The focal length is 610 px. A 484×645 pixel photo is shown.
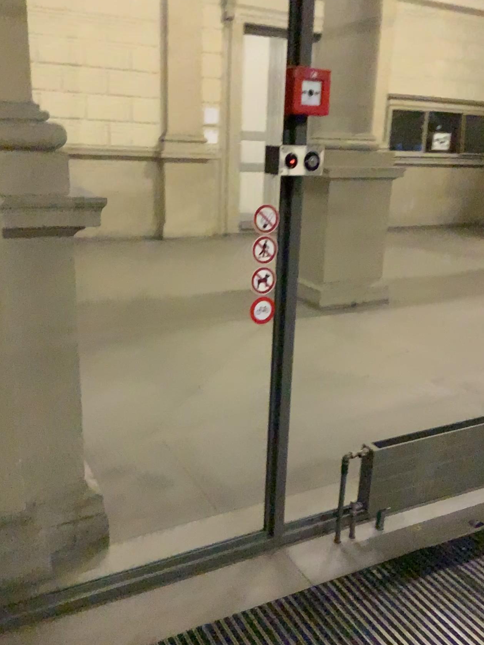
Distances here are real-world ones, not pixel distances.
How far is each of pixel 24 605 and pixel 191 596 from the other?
21.7 inches

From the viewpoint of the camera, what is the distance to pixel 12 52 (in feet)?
6.33

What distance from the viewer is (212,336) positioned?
16.0 feet

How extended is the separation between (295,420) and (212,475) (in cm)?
70

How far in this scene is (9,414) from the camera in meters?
2.08

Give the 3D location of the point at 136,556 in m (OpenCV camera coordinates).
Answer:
(-0.39, 0.87, 2.29)

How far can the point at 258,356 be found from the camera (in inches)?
176

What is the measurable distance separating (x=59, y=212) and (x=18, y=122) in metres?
0.29

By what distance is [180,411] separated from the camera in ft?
11.7

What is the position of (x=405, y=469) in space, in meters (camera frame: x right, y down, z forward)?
(0.67, 0.60, 2.48)

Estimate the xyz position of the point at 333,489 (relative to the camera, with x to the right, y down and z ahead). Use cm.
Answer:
(42, 77, 281)

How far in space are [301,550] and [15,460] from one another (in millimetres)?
1115

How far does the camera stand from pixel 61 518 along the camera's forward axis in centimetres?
225

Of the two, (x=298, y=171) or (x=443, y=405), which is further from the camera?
(x=443, y=405)

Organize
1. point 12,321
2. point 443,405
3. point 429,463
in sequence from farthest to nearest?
point 443,405
point 429,463
point 12,321

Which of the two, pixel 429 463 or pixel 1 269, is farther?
pixel 429 463

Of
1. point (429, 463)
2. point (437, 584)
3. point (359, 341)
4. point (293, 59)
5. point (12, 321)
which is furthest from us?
point (359, 341)

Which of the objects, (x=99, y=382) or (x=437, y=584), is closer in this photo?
(x=437, y=584)

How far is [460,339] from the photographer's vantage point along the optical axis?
4.97 metres

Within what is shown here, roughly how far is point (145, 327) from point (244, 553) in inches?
115

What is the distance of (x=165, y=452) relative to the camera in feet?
10.2

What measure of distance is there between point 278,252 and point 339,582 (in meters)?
1.20

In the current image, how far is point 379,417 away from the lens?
3.53m
